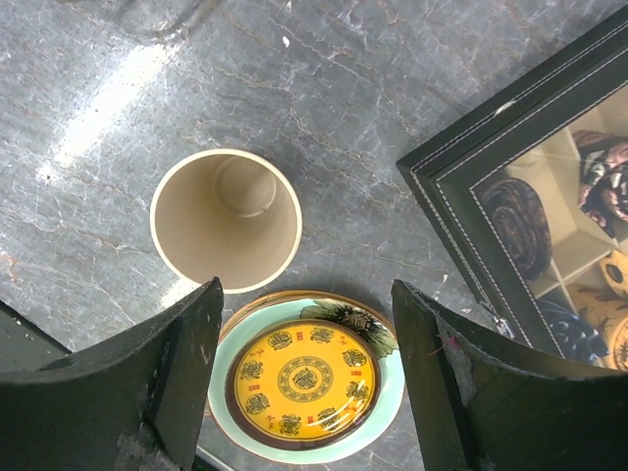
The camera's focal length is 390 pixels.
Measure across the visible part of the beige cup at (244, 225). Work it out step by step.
Real size ~ 8.5 cm
Endpoints: (154, 195), (298, 243)
Size in the image = sqrt((298 - 154)**2 + (243 - 195)**2) = 152 px
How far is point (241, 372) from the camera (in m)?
0.368
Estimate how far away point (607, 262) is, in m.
0.342
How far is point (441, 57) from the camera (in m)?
0.326
